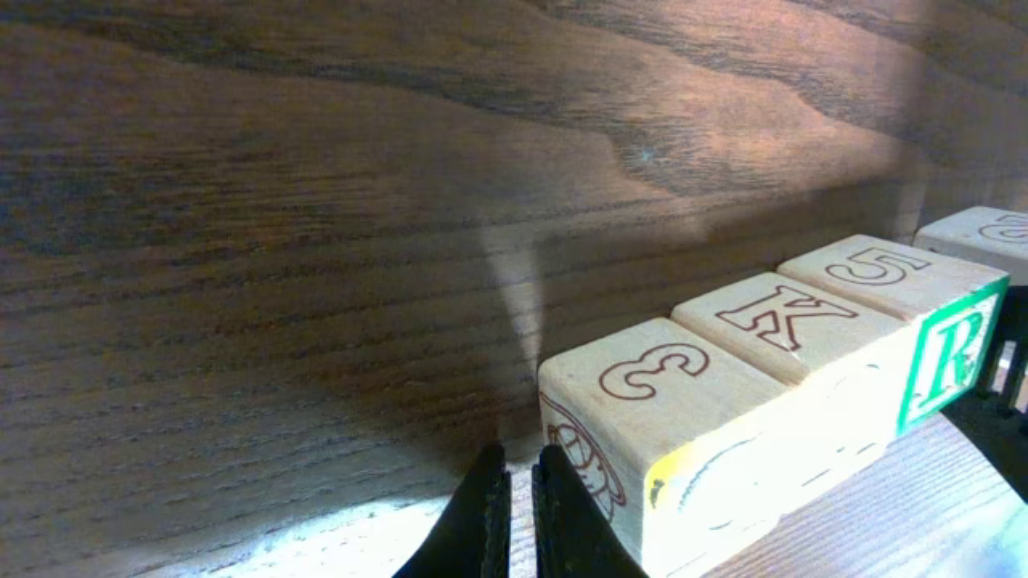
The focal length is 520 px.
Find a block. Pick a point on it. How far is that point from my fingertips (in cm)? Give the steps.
Where the fingertips would meet: pixel (512, 474), depth: about 9.5 cm
Block: pixel (940, 291), depth: about 9.9 cm
Forward = object depth - fingertip depth = 9.9 - 9.5 = 0.4 cm
Right of the fingertips: about 8.2 cm
Down from the fingertips: about -3.3 cm
Straight-line distance = sqrt(forward^2 + right^2 + down^2) = sqrt(0.4^2 + 8.2^2 + (-3.3)^2) = 8.8 cm
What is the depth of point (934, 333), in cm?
9.5
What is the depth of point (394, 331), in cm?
7.9
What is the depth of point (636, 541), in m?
0.075
